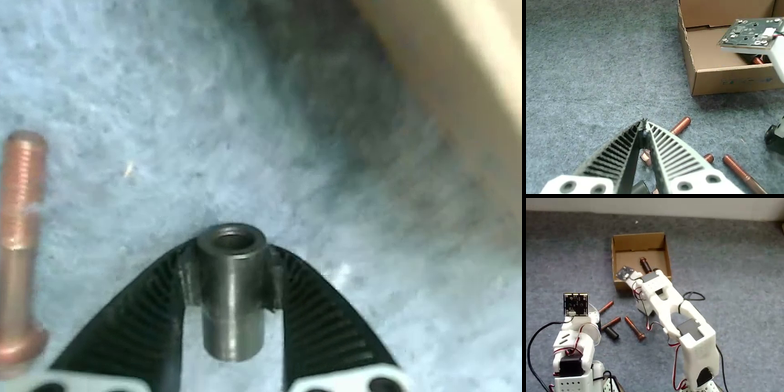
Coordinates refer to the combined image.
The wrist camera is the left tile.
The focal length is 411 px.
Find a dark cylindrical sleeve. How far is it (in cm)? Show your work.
Position in the image: (232, 308)
Edges: (232, 224), (232, 360)
Span in the image = 360 − 224 = 136 px
True span ≈ 3.5 cm
Distance = focal length × true span ÷ span in the image = 411 × 3.5 ÷ 136 = 10.6 cm
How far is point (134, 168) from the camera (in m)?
0.109
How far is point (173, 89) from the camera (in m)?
0.100
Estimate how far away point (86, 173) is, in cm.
10.9
